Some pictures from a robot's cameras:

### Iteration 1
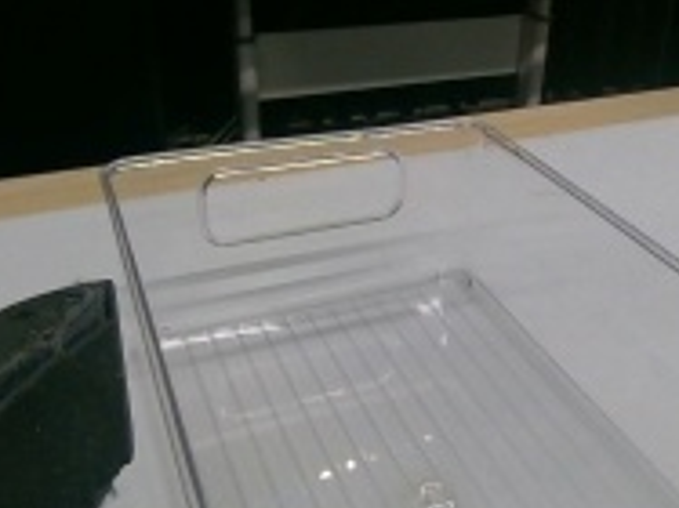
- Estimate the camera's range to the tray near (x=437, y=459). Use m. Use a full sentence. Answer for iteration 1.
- Measured from the camera, the tray near (x=437, y=459) is 0.276 m away.

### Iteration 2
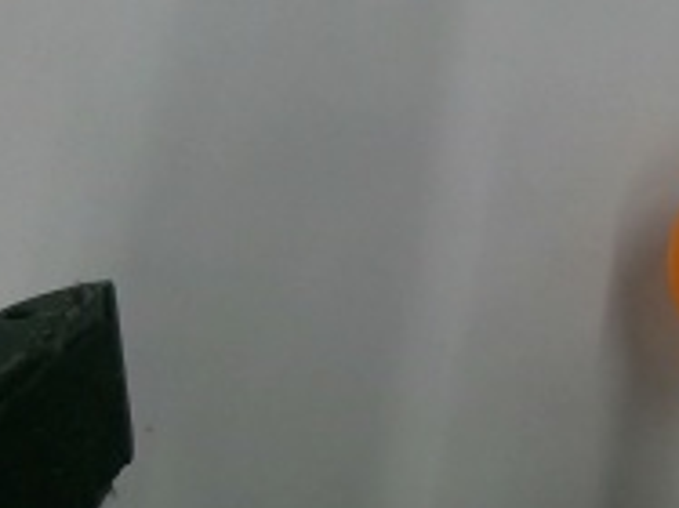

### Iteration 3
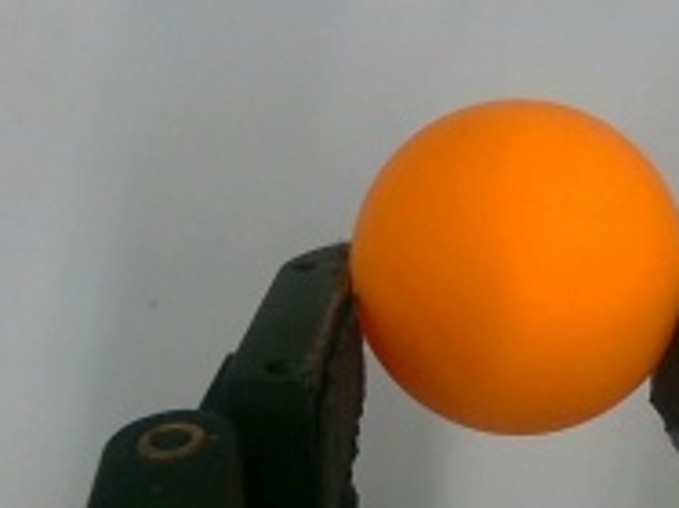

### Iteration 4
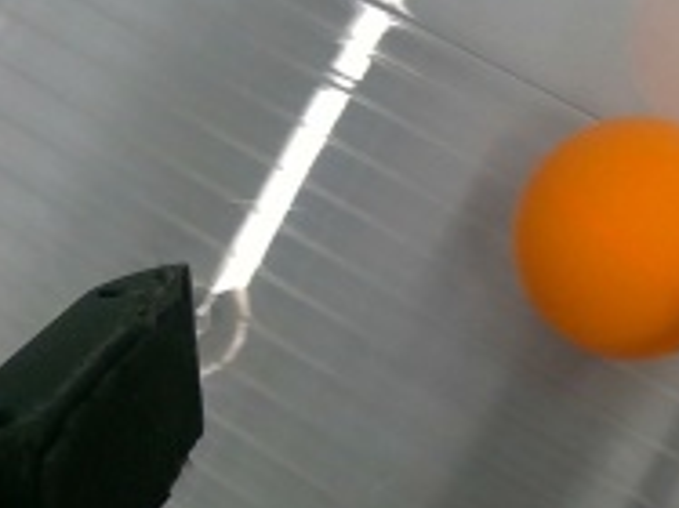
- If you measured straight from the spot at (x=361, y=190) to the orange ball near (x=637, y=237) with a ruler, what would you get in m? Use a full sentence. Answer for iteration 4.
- The estimated distance from the orange ball near (x=637, y=237) to the spot at (x=361, y=190) is 0.070 m.
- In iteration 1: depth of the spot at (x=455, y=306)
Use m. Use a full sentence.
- The camera sees the spot at (x=455, y=306) at a depth of 0.356 m.

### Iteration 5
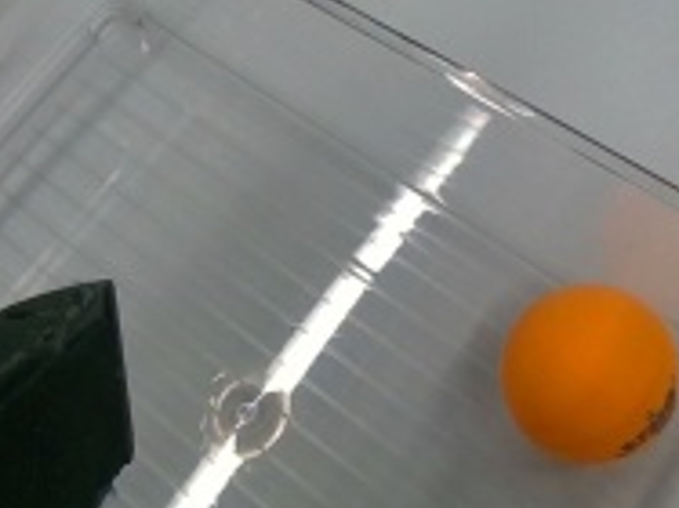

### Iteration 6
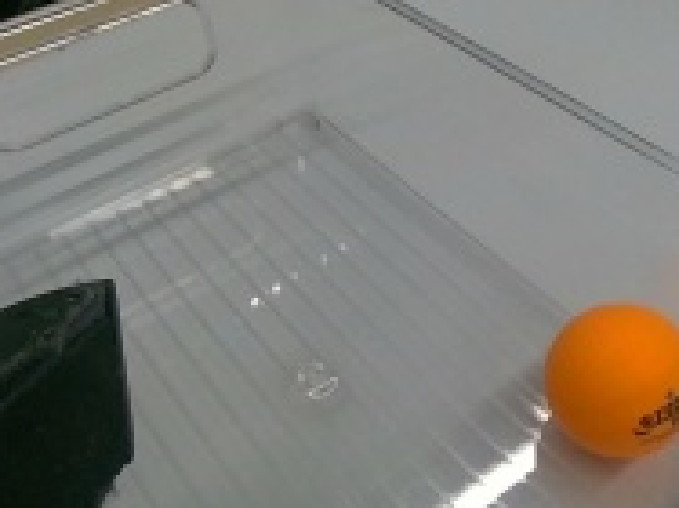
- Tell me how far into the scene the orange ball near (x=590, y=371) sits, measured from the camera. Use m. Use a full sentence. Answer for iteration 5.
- The distance from the camera to the orange ball near (x=590, y=371) is 0.160 m.
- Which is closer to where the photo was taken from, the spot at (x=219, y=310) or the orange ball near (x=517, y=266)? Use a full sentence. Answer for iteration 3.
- Of the two, the spot at (x=219, y=310) and the orange ball near (x=517, y=266), the one nearest the camera is the orange ball near (x=517, y=266).
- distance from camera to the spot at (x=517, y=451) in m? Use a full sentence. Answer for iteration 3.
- The camera is separated from the spot at (x=517, y=451) by 0.207 m.
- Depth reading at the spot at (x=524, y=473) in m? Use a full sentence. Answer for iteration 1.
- The camera is separated from the spot at (x=524, y=473) by 0.270 m.
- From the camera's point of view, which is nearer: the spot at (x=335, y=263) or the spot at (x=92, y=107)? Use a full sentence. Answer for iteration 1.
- In the comparison between the spot at (x=335, y=263) and the spot at (x=92, y=107), the closer to the camera is the spot at (x=335, y=263).
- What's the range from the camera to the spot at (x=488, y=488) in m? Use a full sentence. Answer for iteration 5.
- Relative to the camera, the spot at (x=488, y=488) sits at a depth of 0.198 m.
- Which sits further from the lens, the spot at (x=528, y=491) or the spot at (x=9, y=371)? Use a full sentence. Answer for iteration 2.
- Of the spot at (x=9, y=371) and the spot at (x=528, y=491), the more remote from the camera is the spot at (x=528, y=491).
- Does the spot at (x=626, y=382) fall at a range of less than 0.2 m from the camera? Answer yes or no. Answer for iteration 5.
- yes
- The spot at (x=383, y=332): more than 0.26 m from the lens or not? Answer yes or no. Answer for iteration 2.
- no
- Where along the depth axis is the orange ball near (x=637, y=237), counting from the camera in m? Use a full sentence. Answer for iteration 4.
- The camera is separated from the orange ball near (x=637, y=237) by 0.114 m.
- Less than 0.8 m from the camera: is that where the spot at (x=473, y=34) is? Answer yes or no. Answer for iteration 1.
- no
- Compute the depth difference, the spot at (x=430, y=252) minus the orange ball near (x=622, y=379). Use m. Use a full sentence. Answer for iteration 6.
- The range offset of the spot at (x=430, y=252) beyond the orange ball near (x=622, y=379) is 0.098 m.
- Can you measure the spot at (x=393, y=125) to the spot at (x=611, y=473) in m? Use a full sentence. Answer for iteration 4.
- As the crow flies, the spot at (x=393, y=125) to the spot at (x=611, y=473) is 0.086 m.
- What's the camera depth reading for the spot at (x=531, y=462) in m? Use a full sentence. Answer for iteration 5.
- The camera sees the spot at (x=531, y=462) at a depth of 0.198 m.
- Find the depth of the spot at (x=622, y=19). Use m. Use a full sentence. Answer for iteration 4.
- As far as I can tell, the spot at (x=622, y=19) is 0.159 m from the camera.
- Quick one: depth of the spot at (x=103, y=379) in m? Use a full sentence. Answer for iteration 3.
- The camera's distance to the spot at (x=103, y=379) comes out to 0.237 m.
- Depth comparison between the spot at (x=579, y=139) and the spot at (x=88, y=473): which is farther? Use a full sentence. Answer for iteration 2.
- Of the spot at (x=579, y=139) and the spot at (x=88, y=473), the more distant from the viewpoint is the spot at (x=579, y=139).
